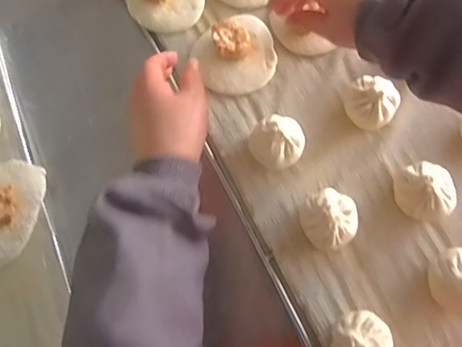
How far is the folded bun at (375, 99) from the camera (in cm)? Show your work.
Endpoints: (342, 101), (400, 101)
Actual span ≈ 6.0 cm
Apparent span = 400 - 342 = 58 px
Focal length ≈ 480 px
Distance = focal length · actual span / apparent span = 480 · 6.0 / 58 = 49.7 cm
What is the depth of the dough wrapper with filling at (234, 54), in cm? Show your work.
Endpoints: (201, 75), (273, 38)
Actual span ≈ 8.9 cm
Apparent span = √((273 - 201)² + (75 - 38)²) = 81 px
Distance = focal length · actual span / apparent span = 480 · 8.9 / 81 = 52.7 cm
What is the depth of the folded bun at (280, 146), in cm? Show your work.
Endpoints: (247, 142), (305, 142)
Actual span ≈ 5.9 cm
Apparent span = 305 - 247 = 58 px
Distance = focal length · actual span / apparent span = 480 · 5.9 / 58 = 48.8 cm
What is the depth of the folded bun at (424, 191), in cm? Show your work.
Endpoints: (393, 191), (456, 191)
Actual span ≈ 6.2 cm
Apparent span = 456 - 393 = 63 px
Distance = focal length · actual span / apparent span = 480 · 6.2 / 63 = 47.2 cm
